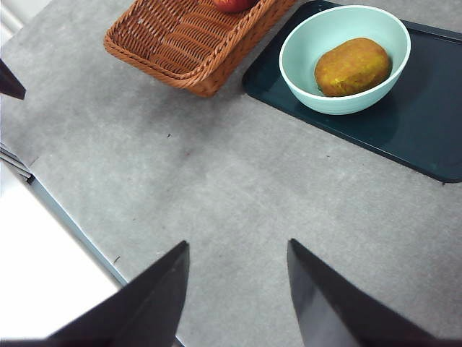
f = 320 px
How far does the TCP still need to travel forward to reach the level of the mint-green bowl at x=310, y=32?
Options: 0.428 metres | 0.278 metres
0.278 metres
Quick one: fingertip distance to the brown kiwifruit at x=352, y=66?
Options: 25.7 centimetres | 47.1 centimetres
25.7 centimetres
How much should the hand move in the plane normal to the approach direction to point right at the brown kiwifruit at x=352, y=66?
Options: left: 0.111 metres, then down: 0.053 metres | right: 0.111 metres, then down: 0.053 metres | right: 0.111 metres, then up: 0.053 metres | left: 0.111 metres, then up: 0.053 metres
right: 0.111 metres, then up: 0.053 metres
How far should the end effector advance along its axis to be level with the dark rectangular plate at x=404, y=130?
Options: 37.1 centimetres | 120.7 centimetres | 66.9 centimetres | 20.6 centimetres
20.6 centimetres
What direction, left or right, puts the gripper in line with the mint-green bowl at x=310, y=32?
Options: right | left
right
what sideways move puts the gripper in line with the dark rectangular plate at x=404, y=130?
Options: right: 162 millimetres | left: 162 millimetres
right: 162 millimetres
